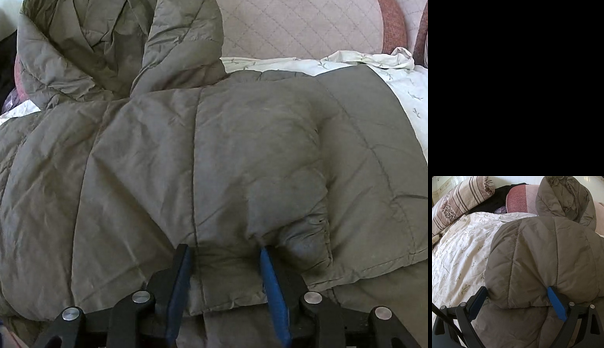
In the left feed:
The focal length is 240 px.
Euclidean distance pixel (395, 271) to the olive-grey quilted jacket seen at (151, 154): 0.15 m.
farther from camera (pixel (205, 342) vs the olive-grey quilted jacket seen at (151, 154)): The olive-grey quilted jacket seen at (151, 154).
3D dist pixel (280, 37) to pixel (205, 342): 0.38 m.
range pixel (241, 30) to pixel (102, 286): 0.35 m.
depth of pixel (395, 271): 0.09 m.
